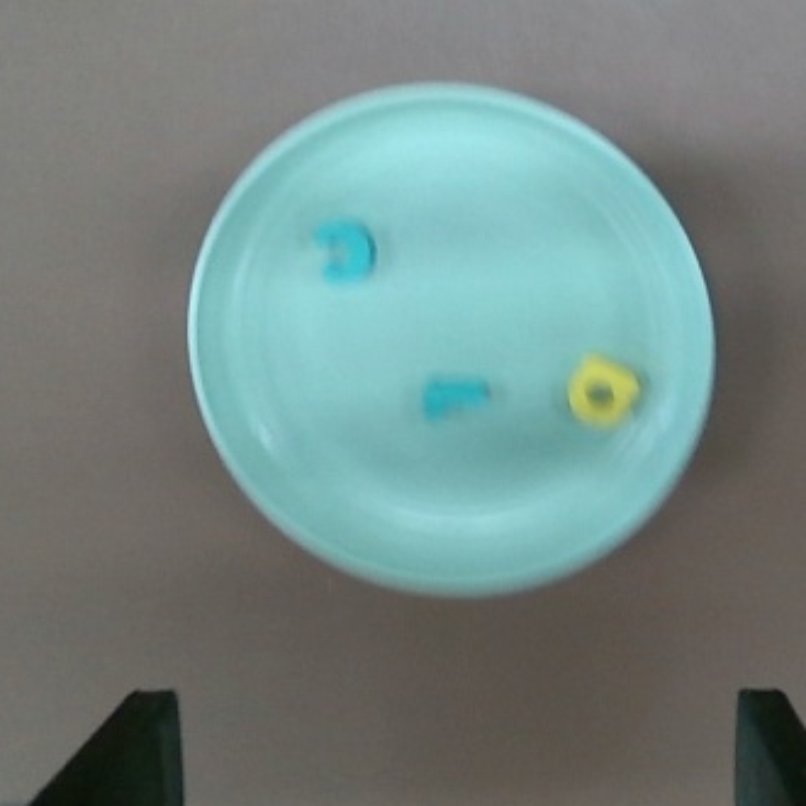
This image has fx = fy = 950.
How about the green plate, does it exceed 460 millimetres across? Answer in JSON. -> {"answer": false}
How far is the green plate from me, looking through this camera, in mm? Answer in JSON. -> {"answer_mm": 367}
